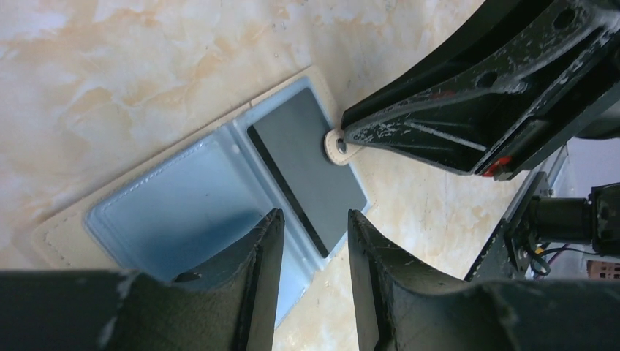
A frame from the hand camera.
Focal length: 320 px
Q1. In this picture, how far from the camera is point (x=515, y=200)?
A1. 43.0 centimeters

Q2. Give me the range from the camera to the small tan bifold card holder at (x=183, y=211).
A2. 13.7 centimeters

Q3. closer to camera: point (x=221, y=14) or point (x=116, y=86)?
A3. Point (x=116, y=86)

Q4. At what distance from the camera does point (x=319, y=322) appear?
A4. 18.8 centimeters

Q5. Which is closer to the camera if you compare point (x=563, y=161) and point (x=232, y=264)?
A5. Point (x=232, y=264)

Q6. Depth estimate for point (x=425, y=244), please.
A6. 27.2 centimeters

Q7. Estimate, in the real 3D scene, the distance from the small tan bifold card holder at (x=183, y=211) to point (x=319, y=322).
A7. 10.7 centimeters

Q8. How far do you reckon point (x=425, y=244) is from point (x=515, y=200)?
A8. 24.0 centimeters

